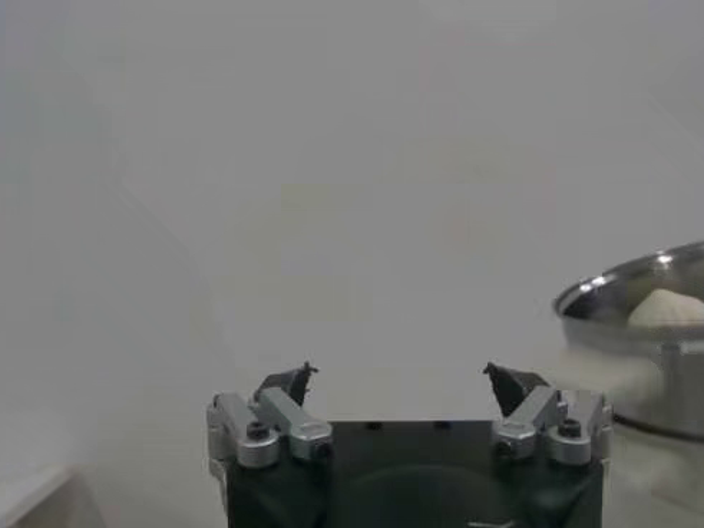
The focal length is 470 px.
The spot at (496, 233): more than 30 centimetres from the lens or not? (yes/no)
Yes
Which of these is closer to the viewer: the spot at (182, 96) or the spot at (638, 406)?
The spot at (638, 406)
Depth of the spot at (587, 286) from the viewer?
43.4 centimetres
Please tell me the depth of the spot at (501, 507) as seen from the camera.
12.2 centimetres
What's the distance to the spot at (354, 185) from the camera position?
65.4 centimetres
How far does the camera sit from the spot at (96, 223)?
65.7 centimetres
